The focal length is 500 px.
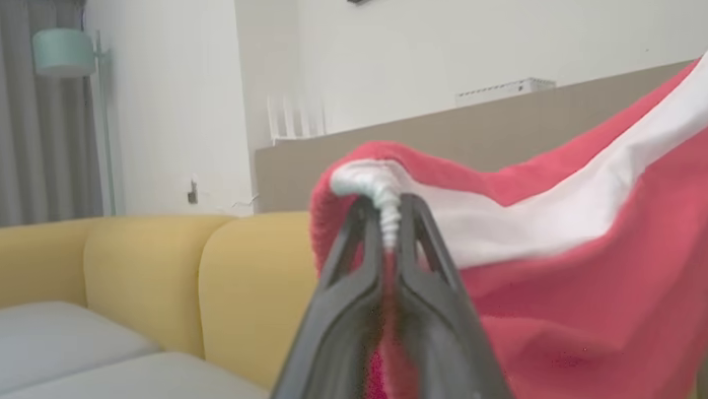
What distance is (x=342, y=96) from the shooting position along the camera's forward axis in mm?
1733

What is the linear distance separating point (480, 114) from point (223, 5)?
1.183 metres

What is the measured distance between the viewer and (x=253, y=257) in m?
1.180

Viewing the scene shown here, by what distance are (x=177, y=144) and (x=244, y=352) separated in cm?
128.1

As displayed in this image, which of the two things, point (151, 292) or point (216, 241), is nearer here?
point (216, 241)

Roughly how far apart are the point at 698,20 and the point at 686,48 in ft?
0.181

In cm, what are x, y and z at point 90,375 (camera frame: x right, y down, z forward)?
(-58.2, 38.9, 114.6)

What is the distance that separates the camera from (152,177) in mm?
2487

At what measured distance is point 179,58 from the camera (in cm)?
213.1

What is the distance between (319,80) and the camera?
5.984 ft

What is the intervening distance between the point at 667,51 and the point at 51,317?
2.023m

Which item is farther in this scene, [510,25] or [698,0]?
[510,25]

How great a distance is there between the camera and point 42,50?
8.492ft

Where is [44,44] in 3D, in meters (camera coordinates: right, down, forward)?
(-1.600, -0.804, 2.583)

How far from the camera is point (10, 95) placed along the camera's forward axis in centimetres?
291.4

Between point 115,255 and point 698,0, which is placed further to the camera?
point 115,255

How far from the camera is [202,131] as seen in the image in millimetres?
2006

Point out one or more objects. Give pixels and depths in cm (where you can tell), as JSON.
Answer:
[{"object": "red garment", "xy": [609, 312]}, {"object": "sofa", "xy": [42, 350], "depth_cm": 140.2}, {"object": "floor lamp", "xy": [66, 51], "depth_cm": 260.5}, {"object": "white band", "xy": [548, 215]}]
